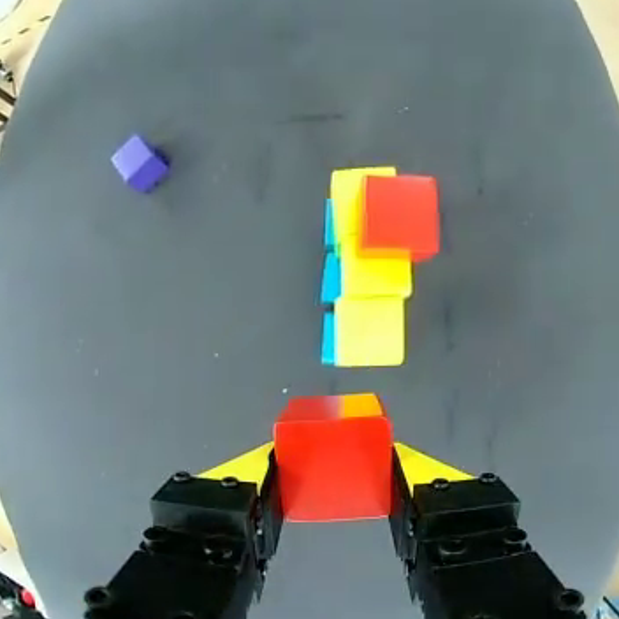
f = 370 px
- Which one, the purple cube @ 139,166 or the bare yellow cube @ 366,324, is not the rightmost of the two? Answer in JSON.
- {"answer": "the purple cube"}
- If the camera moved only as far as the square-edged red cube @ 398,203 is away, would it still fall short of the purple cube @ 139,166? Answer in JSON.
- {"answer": "yes"}
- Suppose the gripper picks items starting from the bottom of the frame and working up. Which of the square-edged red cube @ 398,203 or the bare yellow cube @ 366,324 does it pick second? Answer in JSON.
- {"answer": "the square-edged red cube"}
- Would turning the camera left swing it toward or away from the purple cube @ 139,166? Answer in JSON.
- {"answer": "toward"}
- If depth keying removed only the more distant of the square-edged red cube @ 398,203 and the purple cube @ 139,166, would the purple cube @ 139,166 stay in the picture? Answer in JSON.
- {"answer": "no"}
